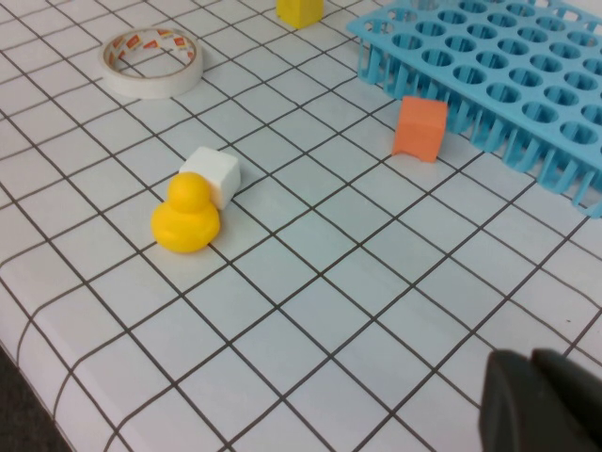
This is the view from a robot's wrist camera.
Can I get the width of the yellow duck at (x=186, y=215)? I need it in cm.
4.2 cm

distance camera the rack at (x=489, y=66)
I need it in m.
0.508 m

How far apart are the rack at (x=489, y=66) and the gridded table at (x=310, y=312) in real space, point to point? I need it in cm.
29.6 cm

